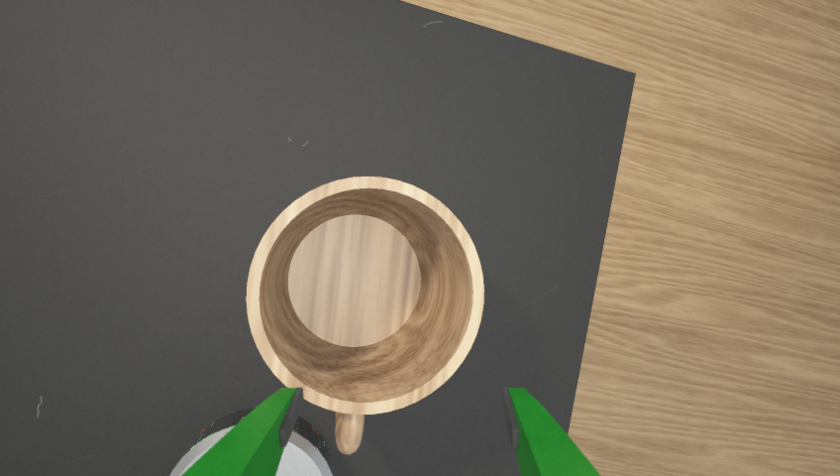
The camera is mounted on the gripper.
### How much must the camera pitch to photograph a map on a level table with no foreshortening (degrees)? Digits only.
11

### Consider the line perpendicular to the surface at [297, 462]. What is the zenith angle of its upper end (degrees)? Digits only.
0

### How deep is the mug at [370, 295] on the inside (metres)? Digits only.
0.08

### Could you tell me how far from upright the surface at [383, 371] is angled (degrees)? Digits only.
3

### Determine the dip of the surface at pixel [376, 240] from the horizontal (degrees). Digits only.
0

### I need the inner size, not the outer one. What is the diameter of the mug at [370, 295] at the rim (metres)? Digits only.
0.09

